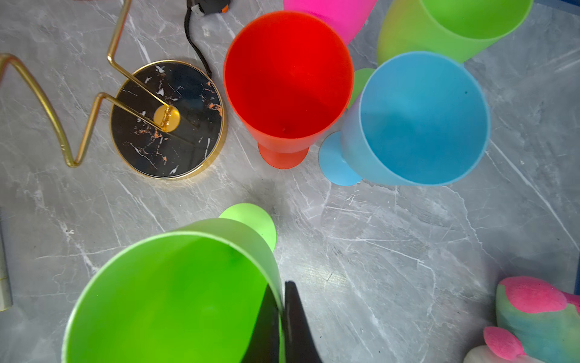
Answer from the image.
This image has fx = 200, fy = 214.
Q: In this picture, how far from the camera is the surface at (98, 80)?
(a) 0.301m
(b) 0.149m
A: (a) 0.301m
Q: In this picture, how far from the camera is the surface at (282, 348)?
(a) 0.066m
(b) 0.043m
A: (a) 0.066m
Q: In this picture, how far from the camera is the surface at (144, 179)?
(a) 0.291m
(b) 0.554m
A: (a) 0.291m
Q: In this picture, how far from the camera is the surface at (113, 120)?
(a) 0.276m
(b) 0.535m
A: (a) 0.276m
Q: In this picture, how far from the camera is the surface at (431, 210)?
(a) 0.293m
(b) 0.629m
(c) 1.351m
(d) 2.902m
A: (a) 0.293m
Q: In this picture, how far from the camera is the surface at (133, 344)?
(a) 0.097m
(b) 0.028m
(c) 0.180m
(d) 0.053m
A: (a) 0.097m
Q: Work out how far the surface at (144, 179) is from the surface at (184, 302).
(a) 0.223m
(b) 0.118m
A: (a) 0.223m
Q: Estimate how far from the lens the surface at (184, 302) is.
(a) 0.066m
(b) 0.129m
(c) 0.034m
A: (b) 0.129m
